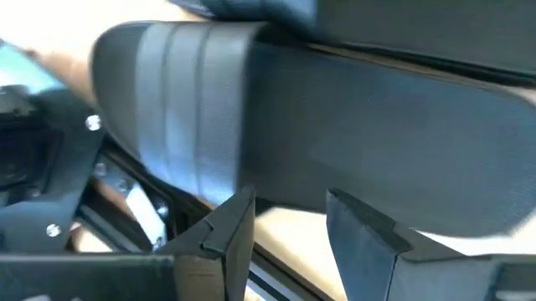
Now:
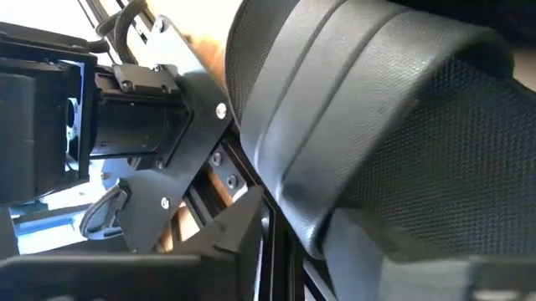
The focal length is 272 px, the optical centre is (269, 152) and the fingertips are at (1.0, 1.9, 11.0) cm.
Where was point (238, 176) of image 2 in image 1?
[127, 178]
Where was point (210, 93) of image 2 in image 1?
[75, 107]
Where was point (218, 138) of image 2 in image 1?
[97, 149]
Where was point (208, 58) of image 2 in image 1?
[64, 72]
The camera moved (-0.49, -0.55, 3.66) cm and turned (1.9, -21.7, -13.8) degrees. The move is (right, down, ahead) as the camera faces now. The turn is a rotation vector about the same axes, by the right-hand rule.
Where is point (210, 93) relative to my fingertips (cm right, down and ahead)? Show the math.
In image 1: (75, 107)
Lens distortion: small
Without the rotation = (75, 107) rotated by (-1.9, 21.7, 13.8) degrees = (214, 96)
Parallax in x = 214 − 210 = 4 px, too small to triangulate
Estimated depth ≈ 19.7 cm
Right of the camera = (x − centre x) × depth ÷ focal length = (210 − 269) × 19.7 ÷ 272 = -4.3 cm
Down from the camera = (y − centre y) × depth ÷ focal length = (93 − 152) × 19.7 ÷ 272 = -4.3 cm
From the fingertips = (right, down, depth) − fingertips = (-4.3, -4.3, 19.7) − (1.0, 1.9, 11.0) = (-5.3, -6.2, 8.7) cm
Is that point where the fingertips would close? no
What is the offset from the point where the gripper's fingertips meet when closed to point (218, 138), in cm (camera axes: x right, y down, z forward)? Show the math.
In image 1: (97, 149)
Lens distortion: small
Without the rotation = (97, 149) rotated by (-1.9, 21.7, 13.8) degrees = (221, 134)
Parallax in y = 134 − 138 = -4 px, too small to triangulate
Estimated depth ≈ 19.5 cm
Right of the camera = (x − centre x) × depth ÷ focal length = (218 − 269) × 19.5 ÷ 272 = -3.7 cm
Down from the camera = (y − centre y) × depth ÷ focal length = (138 − 152) × 19.5 ÷ 272 = -1.0 cm
From the fingertips = (right, down, depth) − fingertips = (-3.7, -1.0, 19.5) − (1.0, 1.9, 11.0) = (-4.7, -2.9, 8.5) cm
Is that point where the fingertips would close? no
